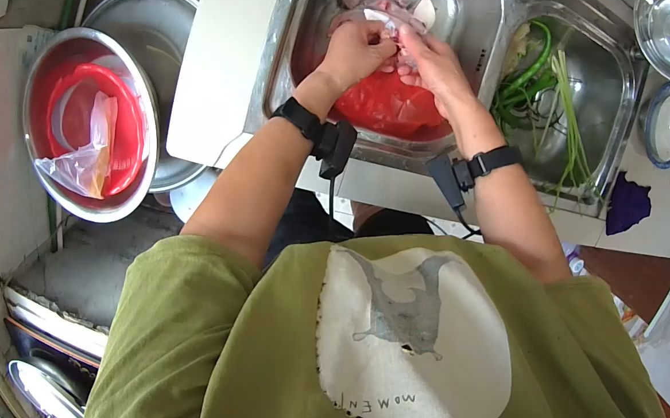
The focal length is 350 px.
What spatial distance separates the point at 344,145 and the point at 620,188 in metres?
0.65

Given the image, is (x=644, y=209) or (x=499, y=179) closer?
(x=499, y=179)

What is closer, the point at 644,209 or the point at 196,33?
the point at 196,33

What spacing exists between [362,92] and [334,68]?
0.438ft

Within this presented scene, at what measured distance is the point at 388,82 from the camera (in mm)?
536

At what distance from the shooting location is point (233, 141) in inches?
19.03

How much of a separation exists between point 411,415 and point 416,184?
0.41m

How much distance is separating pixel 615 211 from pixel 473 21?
529 millimetres

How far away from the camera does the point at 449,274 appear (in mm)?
300

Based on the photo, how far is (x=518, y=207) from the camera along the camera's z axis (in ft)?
1.15

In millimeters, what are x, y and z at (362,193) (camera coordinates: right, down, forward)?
(42, -23, 540)

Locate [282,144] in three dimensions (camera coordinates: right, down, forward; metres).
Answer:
(-0.055, -0.066, 0.359)

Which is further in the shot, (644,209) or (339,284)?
(644,209)

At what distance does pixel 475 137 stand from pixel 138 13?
2.531ft

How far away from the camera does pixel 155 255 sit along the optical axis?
28.8cm

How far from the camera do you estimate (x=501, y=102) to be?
0.61 m

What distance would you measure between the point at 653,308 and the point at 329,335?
1538 mm

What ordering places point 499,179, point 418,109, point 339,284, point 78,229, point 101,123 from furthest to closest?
point 78,229 > point 101,123 > point 418,109 > point 499,179 > point 339,284

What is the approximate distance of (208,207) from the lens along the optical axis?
0.32 metres

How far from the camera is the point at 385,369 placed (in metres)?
0.21

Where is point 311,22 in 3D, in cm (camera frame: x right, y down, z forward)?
(-4.7, -32.1, 55.3)

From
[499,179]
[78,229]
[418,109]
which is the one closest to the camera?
[499,179]

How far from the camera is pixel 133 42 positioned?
65.8 cm
